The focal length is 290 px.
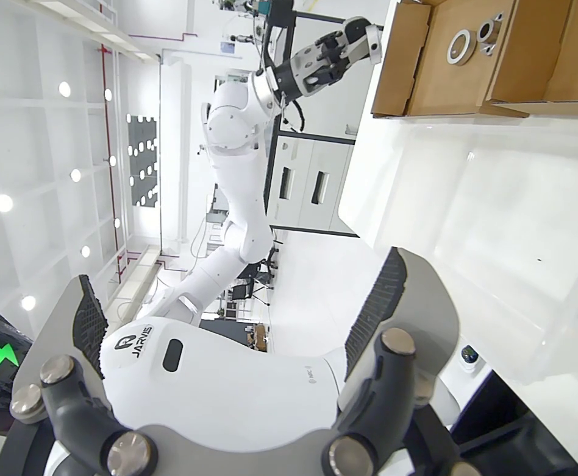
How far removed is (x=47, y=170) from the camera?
4099 mm

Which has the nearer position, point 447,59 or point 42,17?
point 447,59

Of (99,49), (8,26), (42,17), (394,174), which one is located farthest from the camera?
(99,49)

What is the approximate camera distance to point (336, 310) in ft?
9.272

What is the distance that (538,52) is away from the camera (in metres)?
0.348

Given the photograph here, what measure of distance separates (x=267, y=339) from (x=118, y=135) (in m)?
5.113

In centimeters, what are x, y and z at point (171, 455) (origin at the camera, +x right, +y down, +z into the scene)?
(-2.3, 4.3, 5.0)

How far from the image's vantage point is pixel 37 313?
3931 millimetres

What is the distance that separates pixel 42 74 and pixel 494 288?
19.245ft

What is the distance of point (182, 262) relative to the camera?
263.16 inches

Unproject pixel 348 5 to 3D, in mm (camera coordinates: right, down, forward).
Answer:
(522, -2114, 2817)

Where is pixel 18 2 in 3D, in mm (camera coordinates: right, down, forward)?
(-3394, -3041, 3188)

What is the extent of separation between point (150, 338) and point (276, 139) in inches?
32.53

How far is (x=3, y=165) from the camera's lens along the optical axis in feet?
10.894

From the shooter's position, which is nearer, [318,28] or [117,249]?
[318,28]

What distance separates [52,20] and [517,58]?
20.375 feet

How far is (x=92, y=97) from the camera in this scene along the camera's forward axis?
5.138m

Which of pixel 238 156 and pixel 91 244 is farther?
pixel 91 244

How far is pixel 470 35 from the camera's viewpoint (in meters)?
0.484

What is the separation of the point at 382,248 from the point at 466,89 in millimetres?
342

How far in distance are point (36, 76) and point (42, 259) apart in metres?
2.751

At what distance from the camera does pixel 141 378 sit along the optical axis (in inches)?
14.04

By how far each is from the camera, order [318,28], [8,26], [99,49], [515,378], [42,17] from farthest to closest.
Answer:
[99,49], [42,17], [8,26], [318,28], [515,378]
